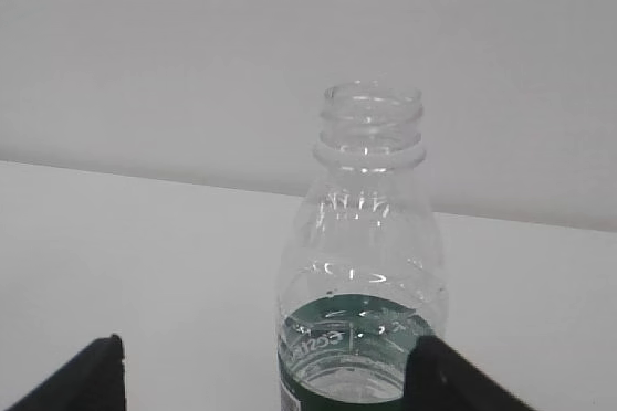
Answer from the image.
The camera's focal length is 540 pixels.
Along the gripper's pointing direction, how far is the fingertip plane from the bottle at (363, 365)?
4.9 cm

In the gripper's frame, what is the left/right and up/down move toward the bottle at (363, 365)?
3.5 cm to the right; 3.9 cm down

